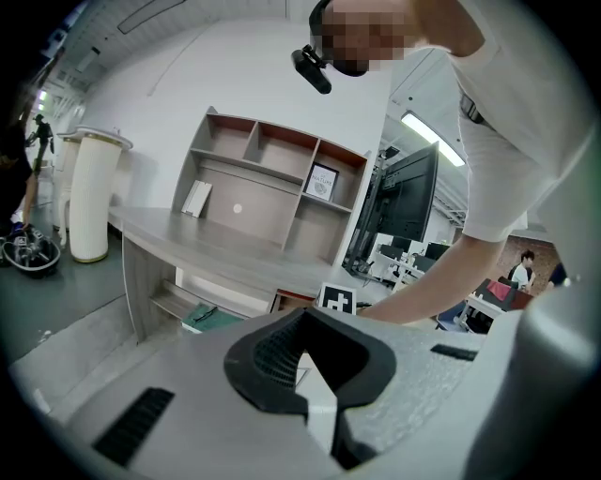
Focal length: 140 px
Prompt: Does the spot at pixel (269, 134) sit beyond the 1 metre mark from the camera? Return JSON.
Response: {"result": false}

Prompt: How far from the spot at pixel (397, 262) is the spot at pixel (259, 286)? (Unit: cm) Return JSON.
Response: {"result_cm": 312.8}

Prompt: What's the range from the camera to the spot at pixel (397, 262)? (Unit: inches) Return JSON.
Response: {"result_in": 103.2}

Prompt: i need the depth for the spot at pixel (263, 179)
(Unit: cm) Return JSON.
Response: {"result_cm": 70.3}

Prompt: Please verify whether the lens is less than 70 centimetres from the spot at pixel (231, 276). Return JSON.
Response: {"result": true}

